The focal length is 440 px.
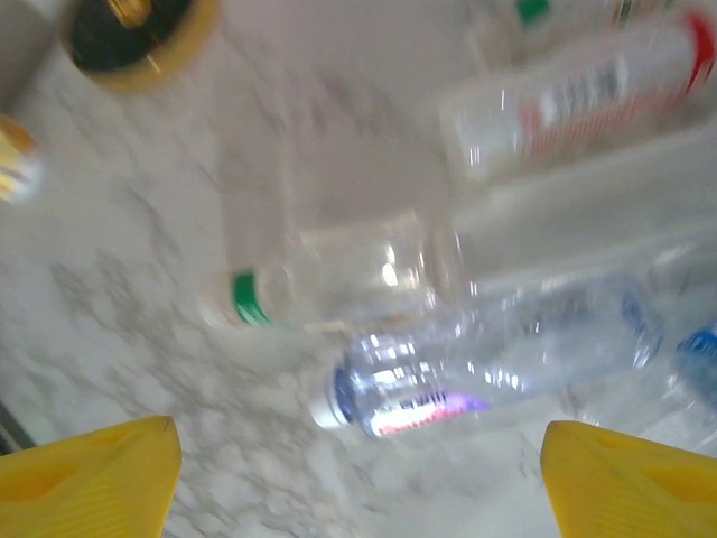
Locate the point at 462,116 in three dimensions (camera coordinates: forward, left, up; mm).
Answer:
(243, -57, 86)

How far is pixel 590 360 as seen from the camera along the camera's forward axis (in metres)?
0.25

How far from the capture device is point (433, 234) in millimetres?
241

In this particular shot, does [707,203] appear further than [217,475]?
No

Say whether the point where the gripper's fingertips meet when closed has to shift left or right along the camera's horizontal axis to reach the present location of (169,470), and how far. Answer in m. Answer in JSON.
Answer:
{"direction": "left", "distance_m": 0.039}

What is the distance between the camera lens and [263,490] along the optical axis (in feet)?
0.95

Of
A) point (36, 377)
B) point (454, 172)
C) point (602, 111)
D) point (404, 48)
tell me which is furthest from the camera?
point (36, 377)

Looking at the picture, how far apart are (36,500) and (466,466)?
0.787 feet

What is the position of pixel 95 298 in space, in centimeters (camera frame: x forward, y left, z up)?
(36.3, 21.7, -2.2)

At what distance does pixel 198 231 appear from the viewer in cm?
34.8

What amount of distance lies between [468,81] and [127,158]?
0.29 metres

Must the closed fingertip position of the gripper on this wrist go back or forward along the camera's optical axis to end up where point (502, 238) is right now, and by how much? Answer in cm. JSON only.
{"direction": "forward", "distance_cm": 13.8}

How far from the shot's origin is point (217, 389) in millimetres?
313

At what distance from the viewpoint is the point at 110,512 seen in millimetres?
70

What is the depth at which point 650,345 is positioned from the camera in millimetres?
243

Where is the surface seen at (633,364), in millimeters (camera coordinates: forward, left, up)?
(244, -154, -52)

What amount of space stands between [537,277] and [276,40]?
290mm

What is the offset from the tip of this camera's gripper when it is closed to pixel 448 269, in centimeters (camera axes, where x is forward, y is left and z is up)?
(14.1, -4.7, 3.8)

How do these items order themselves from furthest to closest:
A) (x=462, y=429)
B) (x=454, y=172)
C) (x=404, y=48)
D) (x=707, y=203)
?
(x=404, y=48), (x=454, y=172), (x=462, y=429), (x=707, y=203)

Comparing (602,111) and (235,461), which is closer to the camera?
(602,111)

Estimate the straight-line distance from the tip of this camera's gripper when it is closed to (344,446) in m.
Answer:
0.20

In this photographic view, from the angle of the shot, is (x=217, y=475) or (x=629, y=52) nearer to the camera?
(x=629, y=52)

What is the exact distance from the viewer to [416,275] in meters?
0.24

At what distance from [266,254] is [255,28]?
0.668ft

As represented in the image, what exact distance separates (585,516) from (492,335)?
18.7 centimetres

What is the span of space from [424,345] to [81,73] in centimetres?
39.3

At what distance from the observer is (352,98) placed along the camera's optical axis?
33.3 centimetres
